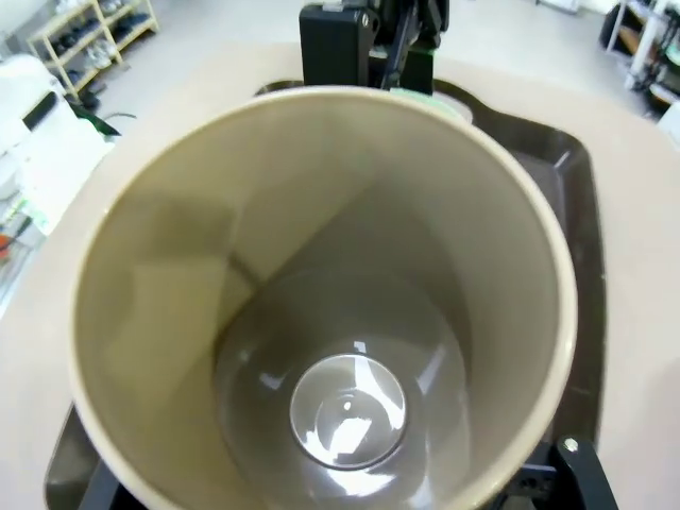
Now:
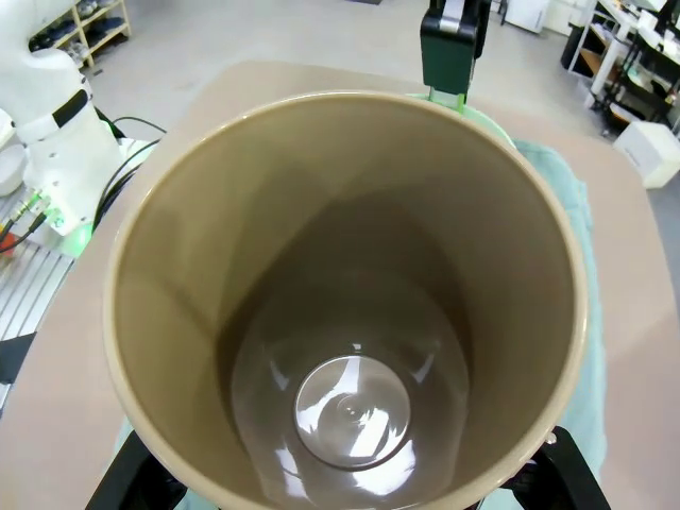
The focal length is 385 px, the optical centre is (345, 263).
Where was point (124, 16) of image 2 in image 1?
[150, 12]
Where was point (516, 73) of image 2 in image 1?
[553, 53]
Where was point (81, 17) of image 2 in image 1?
[104, 15]
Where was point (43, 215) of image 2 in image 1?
[29, 218]
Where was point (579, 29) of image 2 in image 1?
[615, 6]
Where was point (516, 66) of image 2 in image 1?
[553, 46]
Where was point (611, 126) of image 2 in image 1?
[653, 108]
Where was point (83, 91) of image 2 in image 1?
[53, 93]
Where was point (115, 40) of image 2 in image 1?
[143, 36]
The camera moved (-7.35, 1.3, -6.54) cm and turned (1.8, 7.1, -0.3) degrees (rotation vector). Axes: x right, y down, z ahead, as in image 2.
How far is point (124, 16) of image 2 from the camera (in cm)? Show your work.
In image 1: (150, 12)
Lens distortion: too large to triangulate
Depth by eye ≈ 222.2 cm
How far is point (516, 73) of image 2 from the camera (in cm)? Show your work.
In image 1: (553, 53)
Lens distortion: too large to triangulate
Depth by eye ≈ 219.2 cm
